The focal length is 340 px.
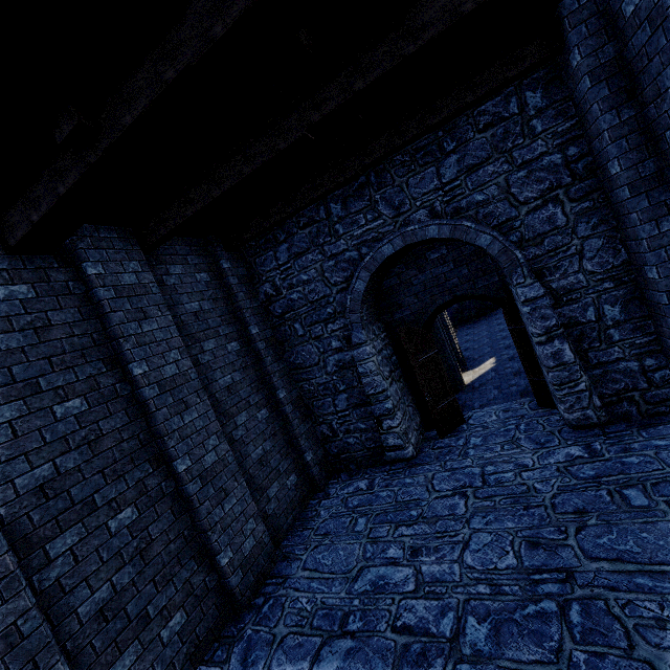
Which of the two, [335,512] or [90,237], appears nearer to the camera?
[90,237]

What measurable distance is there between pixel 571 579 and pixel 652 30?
575 centimetres

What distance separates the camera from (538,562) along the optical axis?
12.4 feet

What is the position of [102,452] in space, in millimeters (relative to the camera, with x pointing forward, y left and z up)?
(4148, 2884, -1458)

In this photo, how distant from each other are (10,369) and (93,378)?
82 cm

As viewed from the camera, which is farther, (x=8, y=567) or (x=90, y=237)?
(x=90, y=237)

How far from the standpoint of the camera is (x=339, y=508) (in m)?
6.45

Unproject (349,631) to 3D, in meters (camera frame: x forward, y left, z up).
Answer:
(3.90, -0.16, -3.46)

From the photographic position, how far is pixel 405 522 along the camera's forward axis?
5305 mm

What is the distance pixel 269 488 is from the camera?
631cm

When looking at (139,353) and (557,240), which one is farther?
(557,240)

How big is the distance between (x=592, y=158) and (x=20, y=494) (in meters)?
8.34

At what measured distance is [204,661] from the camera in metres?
4.32

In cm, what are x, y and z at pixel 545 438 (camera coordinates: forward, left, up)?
(596, -375, -183)

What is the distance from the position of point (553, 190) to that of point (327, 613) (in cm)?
685

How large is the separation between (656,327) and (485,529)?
3919 mm

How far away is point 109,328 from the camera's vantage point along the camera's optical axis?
4.62 meters

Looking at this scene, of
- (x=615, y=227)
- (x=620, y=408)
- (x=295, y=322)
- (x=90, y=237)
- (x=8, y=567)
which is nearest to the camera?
(x=8, y=567)

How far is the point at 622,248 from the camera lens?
16.6ft

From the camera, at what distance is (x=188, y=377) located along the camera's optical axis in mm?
5355

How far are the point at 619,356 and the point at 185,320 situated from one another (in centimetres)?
723

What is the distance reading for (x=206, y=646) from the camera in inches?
175

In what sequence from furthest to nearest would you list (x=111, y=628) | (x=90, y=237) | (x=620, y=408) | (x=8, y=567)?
(x=620, y=408) > (x=90, y=237) > (x=111, y=628) > (x=8, y=567)
